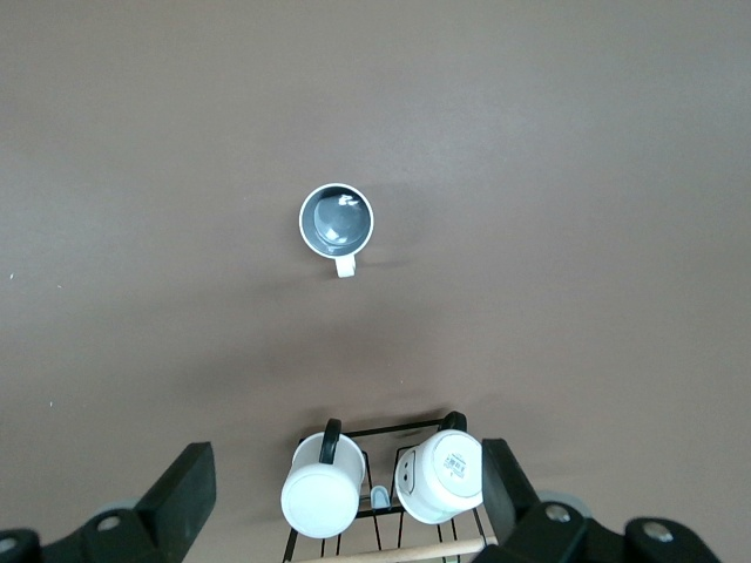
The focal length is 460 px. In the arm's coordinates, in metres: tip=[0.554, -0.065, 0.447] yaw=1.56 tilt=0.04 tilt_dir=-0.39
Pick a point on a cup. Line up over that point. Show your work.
Cup: at (335, 214)
Spot straight below the gripper: (371, 277)
Gap right in the picture ≈ -0.045 m
Gap up in the picture ≈ 0.085 m
Picture right, in the arm's axes = (cos(yaw), sin(yaw)) = (cos(1.56), sin(1.56)) = (0.011, 1.000)
Picture up, in the arm's axes = (-sin(yaw), cos(yaw)) = (-1.000, 0.011)
Move = gap right * picture right + gap up * picture up = -0.045 * (0.011, 1.000) + 0.085 * (-1.000, 0.011) = (-0.085, -0.044) m
Goal = tip + move = (0.554, -0.065) + (-0.085, -0.044) = (0.469, -0.109) m
Length of the move = sqrt((-0.085)^2 + (-0.044)^2) = 0.096 m
Lined up already (within 0.02 m)? 0.096 >= 0.02, so no
